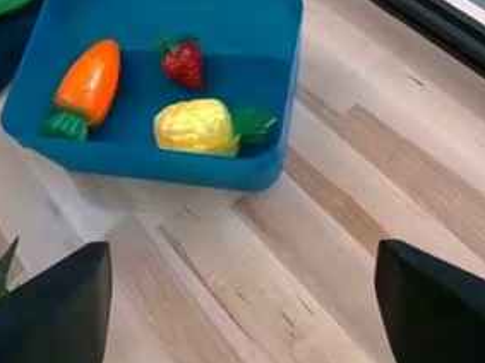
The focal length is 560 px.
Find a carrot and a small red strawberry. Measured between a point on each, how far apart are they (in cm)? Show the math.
Carrot: pixel (89, 83), depth ≈ 40.0 cm
Small red strawberry: pixel (180, 62), depth ≈ 39.7 cm
Offset across the image ≈ 6.7 cm
Depth offset = 40.0 − 39.7 = 0.3 cm
Straight-line distance = √(offset across the image² + depth offset²) = √(6.7² + 0.3²) = 6.7 cm
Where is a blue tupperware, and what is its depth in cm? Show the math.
Location: (242, 16)
Opposite edges: (22, 59), (293, 91)
Apparent span = √((293 − 22)² + (91 − 59)²) = 273 px
True span ≈ 19.1 cm
Distance from the camera = focal length × true span ÷ apparent span = 560 × 19.1 ÷ 273 = 39.2 cm
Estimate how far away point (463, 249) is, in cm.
33.0
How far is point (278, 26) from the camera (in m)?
0.385
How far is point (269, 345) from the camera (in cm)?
33.1
